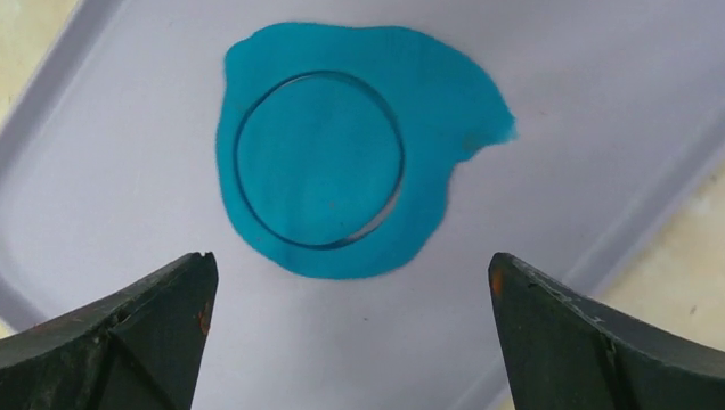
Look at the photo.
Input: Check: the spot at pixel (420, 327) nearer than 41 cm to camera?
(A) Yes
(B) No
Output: A
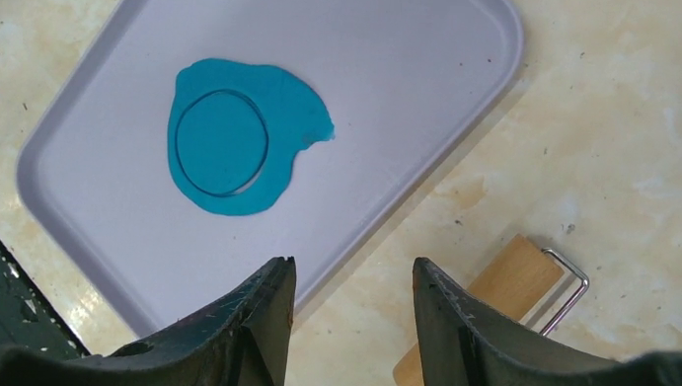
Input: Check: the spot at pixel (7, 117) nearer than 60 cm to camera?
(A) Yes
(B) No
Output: A
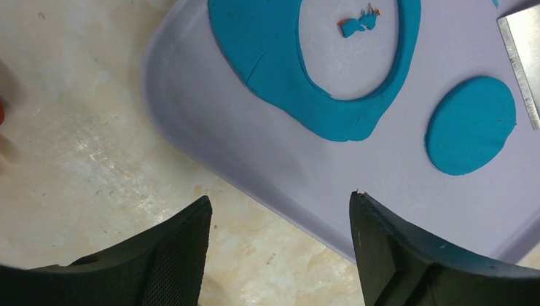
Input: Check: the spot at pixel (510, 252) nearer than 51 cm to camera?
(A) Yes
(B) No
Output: A
